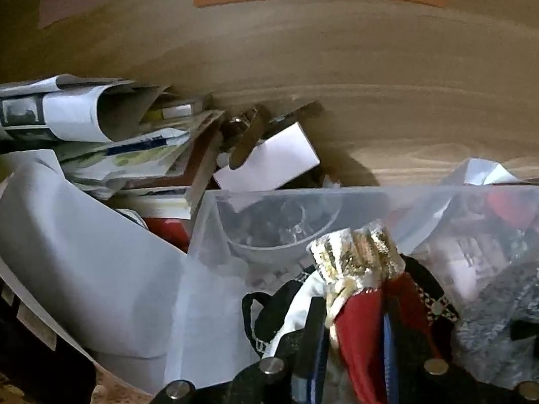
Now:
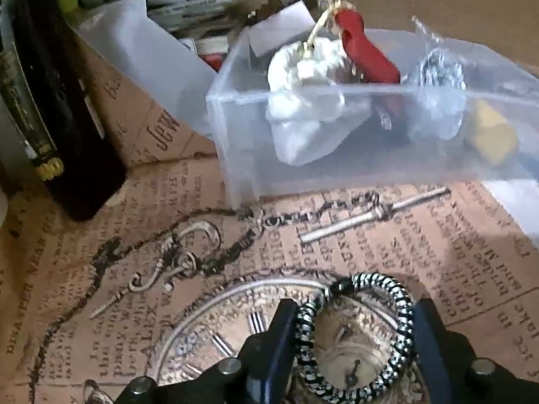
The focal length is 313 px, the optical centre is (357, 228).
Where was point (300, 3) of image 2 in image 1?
[296, 129]
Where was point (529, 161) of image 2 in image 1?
out of view
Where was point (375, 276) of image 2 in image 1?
out of view
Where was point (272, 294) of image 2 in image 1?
out of view
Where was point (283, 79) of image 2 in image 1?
out of view
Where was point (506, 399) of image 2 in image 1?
on the gripper
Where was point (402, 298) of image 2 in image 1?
out of view
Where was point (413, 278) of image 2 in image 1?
out of view
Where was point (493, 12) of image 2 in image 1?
out of view
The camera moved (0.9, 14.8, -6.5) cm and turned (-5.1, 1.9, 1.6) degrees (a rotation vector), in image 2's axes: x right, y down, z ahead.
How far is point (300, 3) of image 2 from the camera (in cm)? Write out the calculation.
Match in image 1: (296, 129)
Lens distortion: too large to triangulate
Depth by eye ≈ 25.8 cm
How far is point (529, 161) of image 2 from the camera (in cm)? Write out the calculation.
Match in image 1: out of view, so can't triangulate
Depth by eye ≈ 21.8 cm
